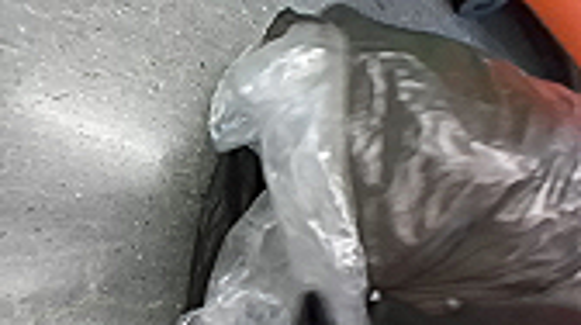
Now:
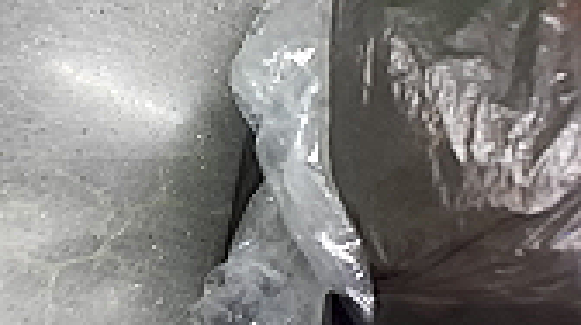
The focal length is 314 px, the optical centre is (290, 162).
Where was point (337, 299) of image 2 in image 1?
on the gripper
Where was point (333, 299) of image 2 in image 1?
on the gripper
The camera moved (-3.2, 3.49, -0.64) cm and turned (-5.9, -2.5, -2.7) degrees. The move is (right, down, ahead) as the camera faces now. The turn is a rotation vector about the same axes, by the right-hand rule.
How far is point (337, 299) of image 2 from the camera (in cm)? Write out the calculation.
In image 1: it moves with the camera, so can't triangulate
Estimated depth ≈ 11.3 cm
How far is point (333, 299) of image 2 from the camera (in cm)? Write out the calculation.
In image 1: it moves with the camera, so can't triangulate
Estimated depth ≈ 11.3 cm
